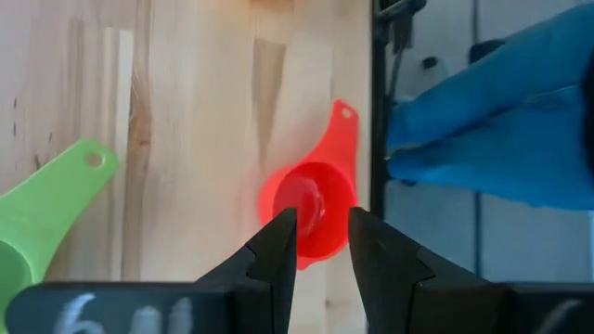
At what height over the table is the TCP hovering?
The tips are 16.1 cm up.
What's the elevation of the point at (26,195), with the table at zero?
It's 3.1 cm up.
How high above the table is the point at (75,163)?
It's 2.3 cm up.
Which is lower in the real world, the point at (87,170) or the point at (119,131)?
It's the point at (119,131).
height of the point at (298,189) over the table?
Its height is 2.0 cm.
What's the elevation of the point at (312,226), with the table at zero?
Its height is 2.4 cm.
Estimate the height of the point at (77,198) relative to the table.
Its height is 2.8 cm.
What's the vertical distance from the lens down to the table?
It's 25.4 cm up.
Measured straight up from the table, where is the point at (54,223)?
Its height is 3.2 cm.
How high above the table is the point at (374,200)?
Its height is 0.0 cm.
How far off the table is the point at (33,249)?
It's 3.4 cm up.
